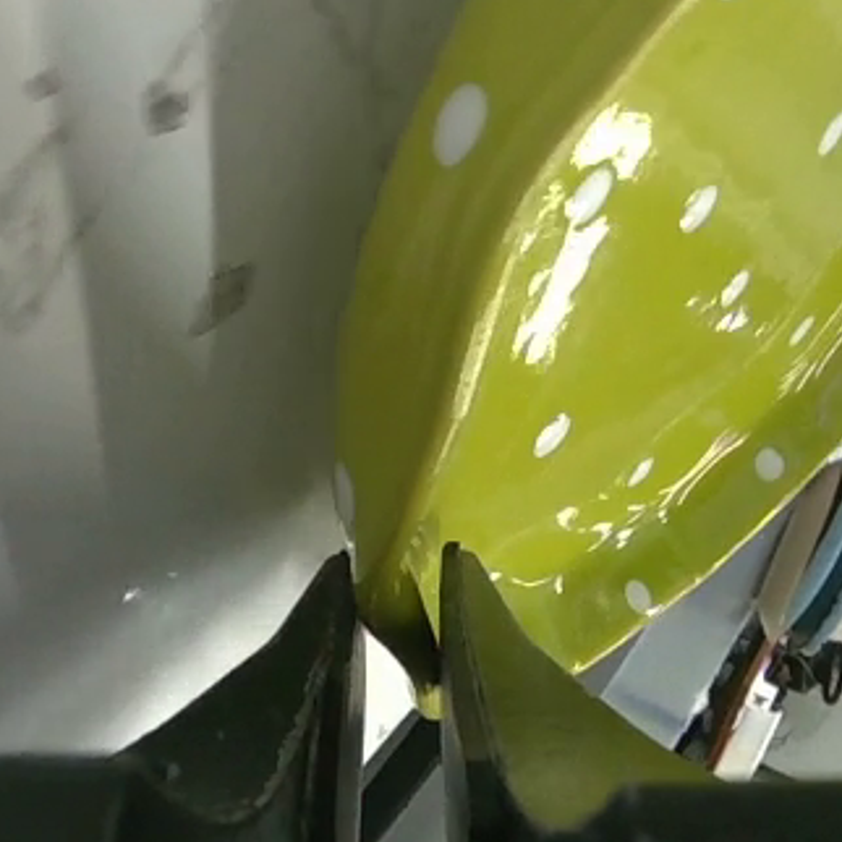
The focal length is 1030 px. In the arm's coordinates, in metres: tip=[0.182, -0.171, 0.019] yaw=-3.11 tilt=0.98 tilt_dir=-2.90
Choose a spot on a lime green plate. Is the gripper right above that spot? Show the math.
Lime green plate: at (772, 69)
Spot straight below the gripper: (307, 521)
Offset right in the picture ≈ 0.080 m
Offset up in the picture ≈ 0.053 m
Picture right, in the arm's axes = (cos(yaw), sin(yaw)) = (cos(-3.11), sin(-3.11)) = (-1.000, -0.032)
Picture up, in the arm's axes = (-sin(yaw), cos(yaw)) = (0.032, -1.000)
Move = offset right × picture right + offset up × picture up = 0.080 × (-1.000, -0.032) + 0.053 × (0.032, -1.000) = (-0.078, -0.056) m
Target = tip + move = (0.182, -0.171) + (-0.078, -0.056) = (0.104, -0.227) m
Distance to move = √((-0.078)² + (-0.056)²) = 0.096 m
Lined up (within 0.02 m)? 0.096 ≥ 0.02, so no
